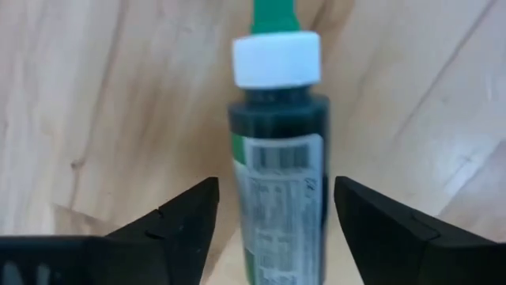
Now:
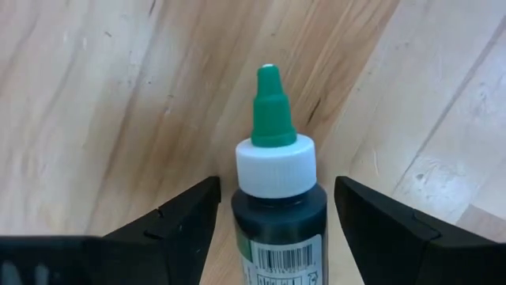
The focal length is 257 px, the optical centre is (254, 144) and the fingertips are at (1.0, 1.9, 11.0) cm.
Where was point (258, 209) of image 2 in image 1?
[253, 106]
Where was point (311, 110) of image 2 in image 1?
[317, 15]
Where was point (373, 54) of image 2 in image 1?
out of view
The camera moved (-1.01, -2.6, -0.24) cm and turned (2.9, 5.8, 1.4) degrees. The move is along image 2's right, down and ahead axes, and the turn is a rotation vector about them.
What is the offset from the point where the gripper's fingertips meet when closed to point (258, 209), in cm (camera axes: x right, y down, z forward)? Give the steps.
In image 1: (253, 106)
Lens distortion: small
With the camera's turn undone = (253, 106) rotated by (-2.9, -5.8, -1.4) degrees = (226, 119)
Shift in y = 119 - 209 = -90 px
Pixels from centre = 119 - 144 = -25 px
Depth = (focal length · move down - pixels from centre · move ahead) / shift = (257 · (-2.6) - (-25) · (-0.24)) / (-90) = (-668.2 - 6) / (-90) = -674.2 / (-90) = 7.5 cm
Right of the camera = (x - centre x) · depth / focal length = (258 - 254) · 7.5 / 257 = 0.1 cm
Down from the camera = (y - centre y) · depth / focal length = (209 - 144) · 7.5 / 257 = 1.9 cm
From the fingertips = (right, down, depth) - fingertips = (0.1, 1.9, 7.5) - (1.0, 1.9, 11.0) = (-0.9, 0.0, -3.5) cm
Would the fingertips close on that exact spot? maybe
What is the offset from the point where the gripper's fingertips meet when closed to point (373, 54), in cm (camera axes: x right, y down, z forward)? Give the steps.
In image 1: out of view, so can't triangulate
Depth ≈ 9.5 cm
Right of the camera = (x - centre x) · depth / focal length = (373 - 254) · 9.5 / 257 = 4.4 cm
Down from the camera = (y - centre y) · depth / focal length = (54 - 144) · 9.5 / 257 = -3.3 cm
From the fingertips = (right, down, depth) - fingertips = (4.4, -3.3, 9.5) - (1.0, 1.9, 11.0) = (3.4, -5.2, -1.5) cm
Would the fingertips close on that exact spot? no
